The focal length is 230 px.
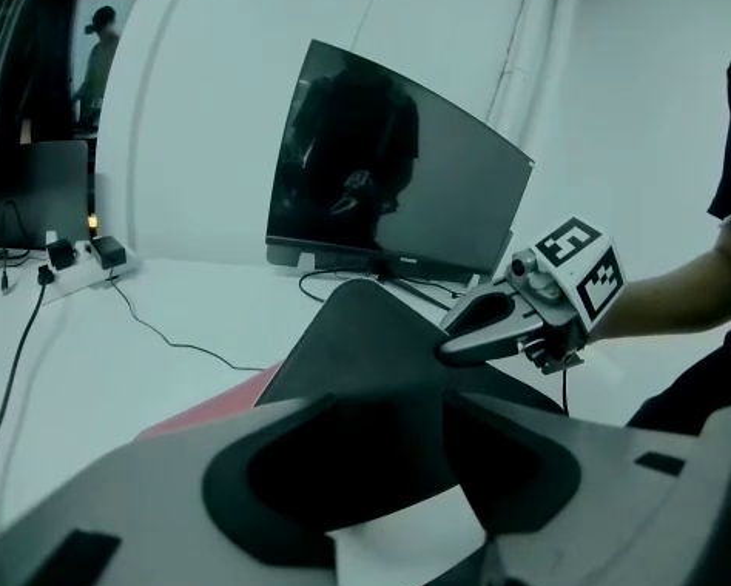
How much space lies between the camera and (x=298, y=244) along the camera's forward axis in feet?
1.43

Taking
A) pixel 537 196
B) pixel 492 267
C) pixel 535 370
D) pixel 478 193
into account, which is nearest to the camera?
pixel 535 370

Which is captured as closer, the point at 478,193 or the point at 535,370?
the point at 535,370

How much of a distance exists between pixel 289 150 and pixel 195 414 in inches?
15.65

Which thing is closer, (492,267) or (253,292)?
(253,292)

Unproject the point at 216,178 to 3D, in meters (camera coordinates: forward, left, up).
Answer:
(0.486, 0.368, 0.274)

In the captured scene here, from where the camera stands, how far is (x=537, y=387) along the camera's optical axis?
39.0 cm

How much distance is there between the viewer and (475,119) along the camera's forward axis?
1.318ft

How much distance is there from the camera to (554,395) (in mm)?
374

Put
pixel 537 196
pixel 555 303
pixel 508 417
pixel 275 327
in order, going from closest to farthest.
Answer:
pixel 508 417
pixel 555 303
pixel 275 327
pixel 537 196

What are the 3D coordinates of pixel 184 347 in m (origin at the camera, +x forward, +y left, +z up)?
(0.285, 0.255, -0.078)

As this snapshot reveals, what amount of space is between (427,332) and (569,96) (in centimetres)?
117.7

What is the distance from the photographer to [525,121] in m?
0.67

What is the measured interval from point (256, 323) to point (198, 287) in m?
0.16

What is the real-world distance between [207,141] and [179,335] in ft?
1.47

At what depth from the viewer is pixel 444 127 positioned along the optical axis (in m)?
0.40

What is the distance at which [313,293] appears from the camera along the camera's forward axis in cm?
50.9

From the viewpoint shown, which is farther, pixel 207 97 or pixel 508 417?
pixel 207 97

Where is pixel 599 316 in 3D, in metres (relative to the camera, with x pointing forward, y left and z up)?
(0.152, -0.210, -0.024)

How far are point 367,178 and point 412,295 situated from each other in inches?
13.11

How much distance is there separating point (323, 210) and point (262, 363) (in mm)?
280

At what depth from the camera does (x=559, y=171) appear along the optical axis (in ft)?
2.22

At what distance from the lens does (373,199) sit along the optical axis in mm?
435
